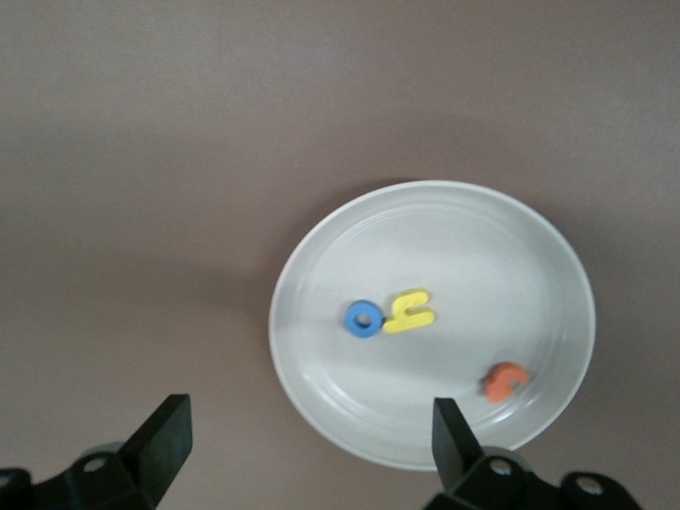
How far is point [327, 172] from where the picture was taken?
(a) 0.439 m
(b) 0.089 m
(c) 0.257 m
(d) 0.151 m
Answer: c
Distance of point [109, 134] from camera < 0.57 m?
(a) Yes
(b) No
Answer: a
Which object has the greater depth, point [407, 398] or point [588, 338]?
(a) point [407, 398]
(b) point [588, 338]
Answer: a
